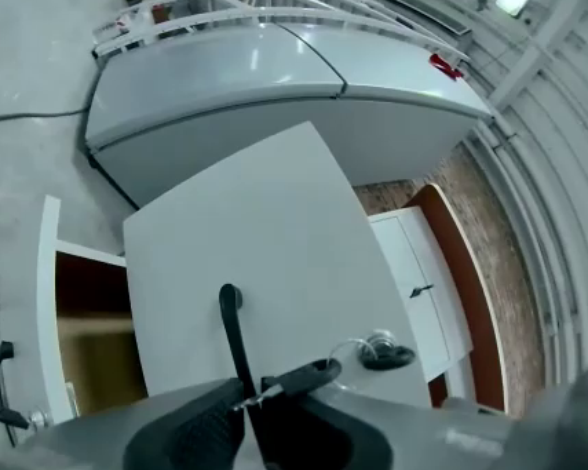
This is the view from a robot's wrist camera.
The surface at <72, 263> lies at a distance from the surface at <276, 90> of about 53 centimeters.
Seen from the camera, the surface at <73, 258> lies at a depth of 13 centimeters.
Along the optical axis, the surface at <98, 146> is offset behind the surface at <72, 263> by 22 centimeters.
